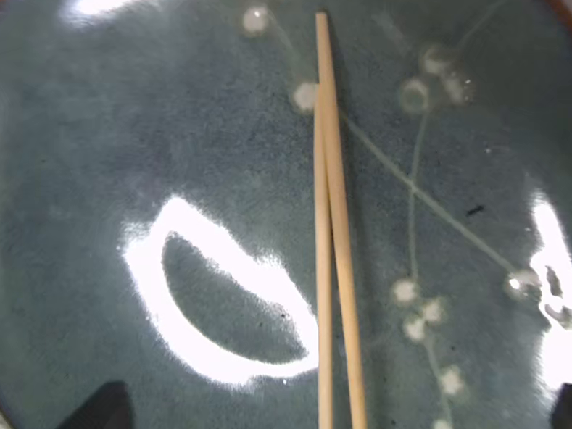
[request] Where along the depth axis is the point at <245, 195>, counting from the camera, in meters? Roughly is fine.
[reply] 0.17
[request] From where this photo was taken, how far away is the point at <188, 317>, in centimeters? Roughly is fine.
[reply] 18
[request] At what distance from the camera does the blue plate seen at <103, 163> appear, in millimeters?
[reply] 164
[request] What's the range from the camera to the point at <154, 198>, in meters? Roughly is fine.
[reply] 0.17
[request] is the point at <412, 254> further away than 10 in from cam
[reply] No
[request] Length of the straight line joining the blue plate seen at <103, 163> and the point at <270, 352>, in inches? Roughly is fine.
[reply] 3
